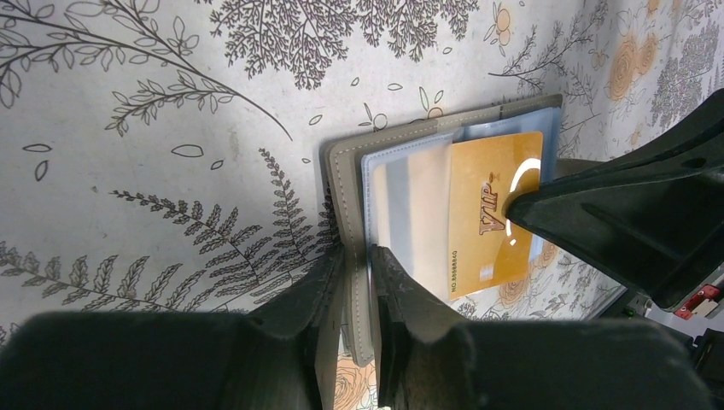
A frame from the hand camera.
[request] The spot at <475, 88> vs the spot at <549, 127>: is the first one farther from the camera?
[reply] Nope.
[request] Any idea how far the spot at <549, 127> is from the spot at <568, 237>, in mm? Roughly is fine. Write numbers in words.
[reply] Sixty-three millimetres.
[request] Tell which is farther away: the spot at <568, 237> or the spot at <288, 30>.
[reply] The spot at <568, 237>.
